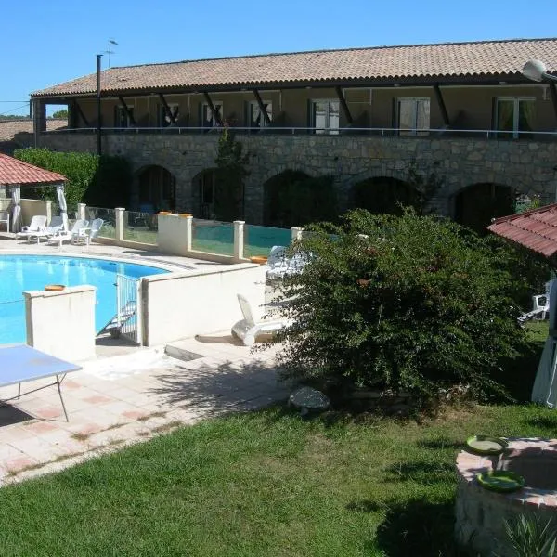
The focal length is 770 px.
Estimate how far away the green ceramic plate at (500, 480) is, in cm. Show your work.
Endpoints: (477, 480), (523, 483)
True size ≈ 29.8 cm
Apparent size = √((523 − 477)² + (483 − 480)²) = 46 px
Depth = focal length × true size / apparent size = 770 × 29.8 / 46 = 498.8 cm
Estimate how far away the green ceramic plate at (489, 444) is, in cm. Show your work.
Endpoints: (465, 442), (507, 447)
True size ≈ 30.4 cm
Apparent size = √((507 − 465)² + (447 − 442)²) = 42 px
Depth = focal length × true size / apparent size = 770 × 30.4 / 42 = 557.3 cm
